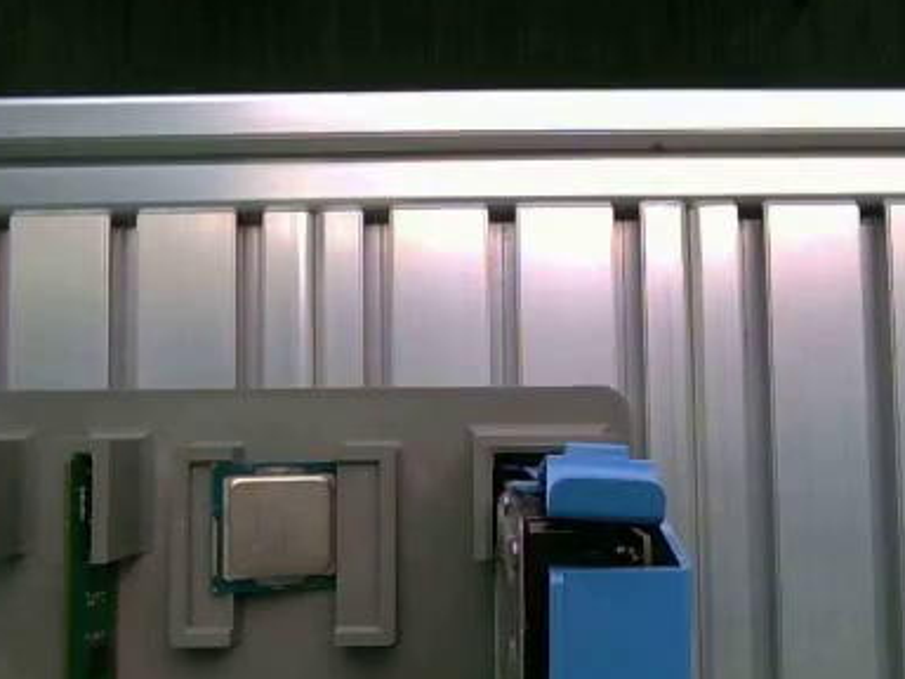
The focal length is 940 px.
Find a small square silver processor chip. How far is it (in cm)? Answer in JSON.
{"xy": [276, 512], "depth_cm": 26.6}
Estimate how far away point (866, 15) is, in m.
1.137
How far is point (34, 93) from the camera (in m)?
1.089
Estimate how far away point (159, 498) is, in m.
0.271
